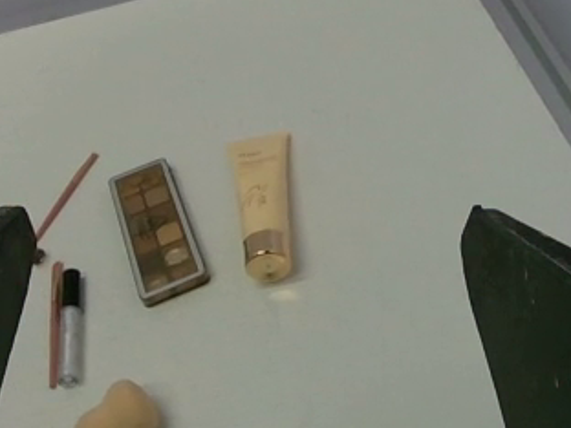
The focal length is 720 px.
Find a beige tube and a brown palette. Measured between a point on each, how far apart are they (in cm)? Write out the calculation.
Beige tube: pixel (258, 160), depth ≈ 57.6 cm
Brown palette: pixel (169, 269), depth ≈ 53.0 cm
Offset in the image plane ≈ 10.3 cm
Depth offset = 57.6 − 53.0 = 4.6 cm
Distance = √(offset in the image plane² + depth offset²) = √(10.3² + 4.6²) = 11.3 cm
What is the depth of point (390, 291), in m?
0.487
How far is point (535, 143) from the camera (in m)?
0.548
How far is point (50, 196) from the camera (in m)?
0.616
